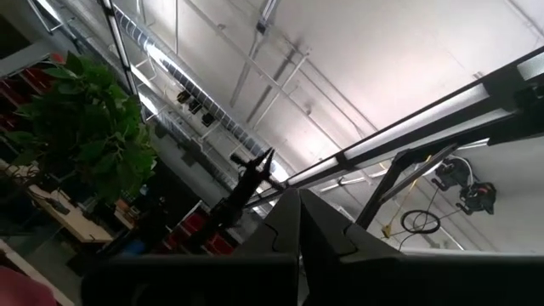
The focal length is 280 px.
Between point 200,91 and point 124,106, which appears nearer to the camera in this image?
point 124,106

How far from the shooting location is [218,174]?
585.2 cm

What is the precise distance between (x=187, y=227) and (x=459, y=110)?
4.912 meters

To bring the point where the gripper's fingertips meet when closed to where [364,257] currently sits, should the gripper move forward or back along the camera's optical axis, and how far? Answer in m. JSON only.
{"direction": "back", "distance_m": 0.053}

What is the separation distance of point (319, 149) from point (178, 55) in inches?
117.65

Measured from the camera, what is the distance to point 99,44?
506.8 centimetres

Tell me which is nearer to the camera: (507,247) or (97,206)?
(97,206)

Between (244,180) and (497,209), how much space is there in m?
3.202

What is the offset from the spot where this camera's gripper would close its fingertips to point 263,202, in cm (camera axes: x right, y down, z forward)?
(-21.0, 82.3, 481.9)

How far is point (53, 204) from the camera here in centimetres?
182.8

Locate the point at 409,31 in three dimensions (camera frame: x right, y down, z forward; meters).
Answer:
(1.102, -1.010, 2.229)

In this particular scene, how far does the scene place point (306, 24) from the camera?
282.0 centimetres

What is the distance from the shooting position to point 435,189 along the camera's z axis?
123.64 inches

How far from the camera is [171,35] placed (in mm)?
4520

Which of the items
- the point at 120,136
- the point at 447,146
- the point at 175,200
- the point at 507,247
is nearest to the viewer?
the point at 120,136

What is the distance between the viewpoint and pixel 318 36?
9.247 ft

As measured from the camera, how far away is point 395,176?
1.023 meters

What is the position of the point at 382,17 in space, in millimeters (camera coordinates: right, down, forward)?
(908, -1164, 2301)

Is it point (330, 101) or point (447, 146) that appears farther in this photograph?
point (330, 101)

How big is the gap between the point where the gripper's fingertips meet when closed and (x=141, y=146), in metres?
0.415

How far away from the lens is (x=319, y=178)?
288.8cm

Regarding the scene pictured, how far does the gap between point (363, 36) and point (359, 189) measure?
2.497 metres

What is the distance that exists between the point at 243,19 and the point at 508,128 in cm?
322.3

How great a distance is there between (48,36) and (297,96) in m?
5.100

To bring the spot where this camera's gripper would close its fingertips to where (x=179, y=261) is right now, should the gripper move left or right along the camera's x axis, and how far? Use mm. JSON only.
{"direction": "left", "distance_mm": 22}

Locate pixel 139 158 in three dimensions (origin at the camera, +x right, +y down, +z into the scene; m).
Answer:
(-0.213, 0.005, 0.435)

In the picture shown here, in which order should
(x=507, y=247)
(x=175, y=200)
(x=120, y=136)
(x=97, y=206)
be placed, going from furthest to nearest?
1. (x=175, y=200)
2. (x=507, y=247)
3. (x=97, y=206)
4. (x=120, y=136)
